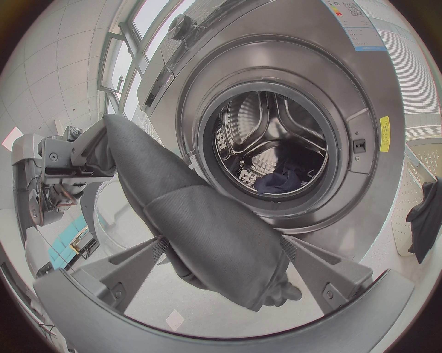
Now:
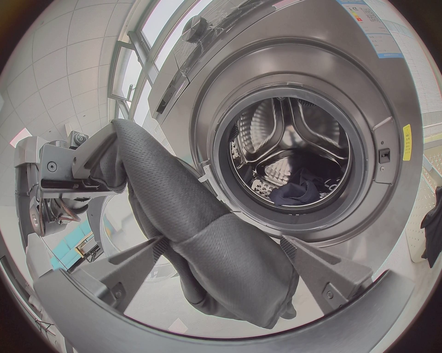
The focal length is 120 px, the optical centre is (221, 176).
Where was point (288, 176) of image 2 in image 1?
[274, 167]
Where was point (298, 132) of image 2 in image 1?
[282, 124]
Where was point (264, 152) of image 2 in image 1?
[250, 143]
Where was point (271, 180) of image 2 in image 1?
[257, 170]
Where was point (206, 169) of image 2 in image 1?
[192, 159]
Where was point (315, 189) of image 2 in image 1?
[296, 178]
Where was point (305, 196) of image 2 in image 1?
[286, 184]
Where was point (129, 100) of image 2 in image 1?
[119, 91]
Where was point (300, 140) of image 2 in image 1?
[285, 132]
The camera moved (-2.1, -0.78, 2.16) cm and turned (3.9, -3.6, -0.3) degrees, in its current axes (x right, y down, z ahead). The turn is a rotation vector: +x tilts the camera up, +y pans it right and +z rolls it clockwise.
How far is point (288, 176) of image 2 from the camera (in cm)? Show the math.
Same point in image 1: (274, 167)
Lens distortion: too large to triangulate
Estimated depth ≈ 49.2 cm
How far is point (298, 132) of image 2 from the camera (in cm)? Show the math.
Same point in image 1: (282, 124)
Lens distortion: too large to triangulate
Estimated depth ≈ 37.0 cm
